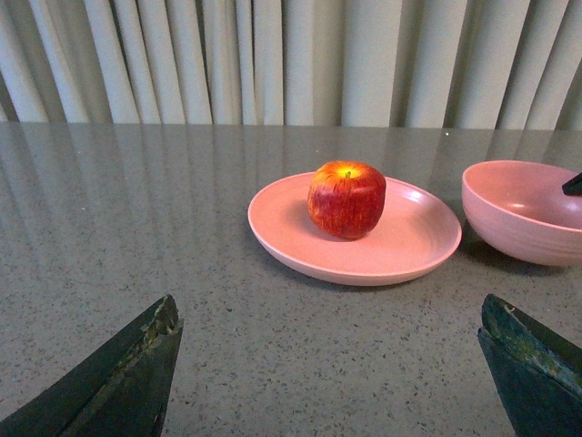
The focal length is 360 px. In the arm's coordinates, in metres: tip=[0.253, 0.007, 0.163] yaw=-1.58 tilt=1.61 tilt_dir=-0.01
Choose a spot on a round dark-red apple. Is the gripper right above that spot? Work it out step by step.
Round dark-red apple: at (346, 199)
Spot straight below the gripper: below the picture
Offset right in the picture ≈ 0.040 m
Offset up in the picture ≈ 0.201 m
Picture right, in the arm's axes = (cos(yaw), sin(yaw)) = (cos(-1.58), sin(-1.58)) = (-0.009, -1.000)
Picture up, in the arm's axes = (-sin(yaw), cos(yaw)) = (1.000, -0.009)
Move = offset right × picture right + offset up × picture up = 0.040 × (-0.009, -1.000) + 0.201 × (1.000, -0.009) = (0.201, -0.042) m
New position = tip + move = (0.253, 0.007) + (0.201, -0.042) = (0.454, -0.035) m
Distance to move = √(0.201² + (-0.042)²) = 0.205 m
Lined up (within 0.02 m)? 0.205 ≥ 0.02, so no
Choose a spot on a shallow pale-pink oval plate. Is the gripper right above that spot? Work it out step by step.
Shallow pale-pink oval plate: at (400, 249)
Spot straight below the gripper: below the picture
Offset right in the picture ≈ 0.095 m
Offset up in the picture ≈ 0.204 m
Picture right, in the arm's axes = (cos(yaw), sin(yaw)) = (cos(-1.58), sin(-1.58)) = (-0.009, -1.000)
Picture up, in the arm's axes = (-sin(yaw), cos(yaw)) = (1.000, -0.009)
Move = offset right × picture right + offset up × picture up = 0.095 × (-0.009, -1.000) + 0.204 × (1.000, -0.009) = (0.203, -0.097) m
New position = tip + move = (0.253, 0.007) + (0.203, -0.097) = (0.456, -0.090) m
Distance to move = √(0.203² + (-0.097)²) = 0.225 m
Lined up (within 0.02 m)? 0.225 ≥ 0.02, so no
